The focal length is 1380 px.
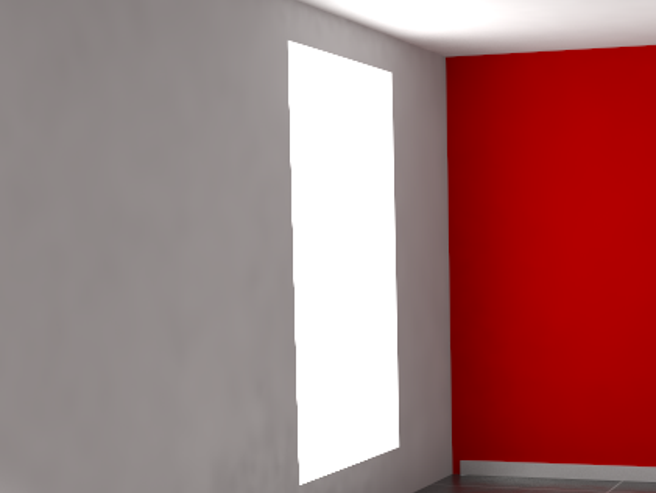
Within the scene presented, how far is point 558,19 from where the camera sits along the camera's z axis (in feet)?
23.7

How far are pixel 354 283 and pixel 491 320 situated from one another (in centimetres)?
107

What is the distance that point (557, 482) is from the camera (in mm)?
8178

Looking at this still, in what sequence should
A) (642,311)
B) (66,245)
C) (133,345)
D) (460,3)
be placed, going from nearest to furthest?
(66,245)
(133,345)
(460,3)
(642,311)

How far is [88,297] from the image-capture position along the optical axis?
511 centimetres

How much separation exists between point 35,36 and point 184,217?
111cm

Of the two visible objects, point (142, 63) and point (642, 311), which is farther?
point (642, 311)

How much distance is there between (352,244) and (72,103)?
121 inches

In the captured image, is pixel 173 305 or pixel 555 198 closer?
pixel 173 305

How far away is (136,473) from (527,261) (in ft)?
12.2

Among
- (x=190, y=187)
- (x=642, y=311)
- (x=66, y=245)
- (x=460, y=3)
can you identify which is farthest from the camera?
(x=642, y=311)

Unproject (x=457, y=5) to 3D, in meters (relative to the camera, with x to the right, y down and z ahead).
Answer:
(0.64, -1.17, 6.84)

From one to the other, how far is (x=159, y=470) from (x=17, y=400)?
937 mm

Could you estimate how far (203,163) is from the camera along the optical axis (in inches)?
232

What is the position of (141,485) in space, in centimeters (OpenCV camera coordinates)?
(-72, 92, 538)

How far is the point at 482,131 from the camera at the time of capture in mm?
8552

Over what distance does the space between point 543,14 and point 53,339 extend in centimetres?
334

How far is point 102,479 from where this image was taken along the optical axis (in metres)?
5.15

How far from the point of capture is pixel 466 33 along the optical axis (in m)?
7.72

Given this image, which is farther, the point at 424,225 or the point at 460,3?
the point at 424,225

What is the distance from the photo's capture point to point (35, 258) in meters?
4.84

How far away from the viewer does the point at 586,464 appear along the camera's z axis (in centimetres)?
828

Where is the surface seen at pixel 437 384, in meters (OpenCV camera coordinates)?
(0.66, 0.84, 8.41)
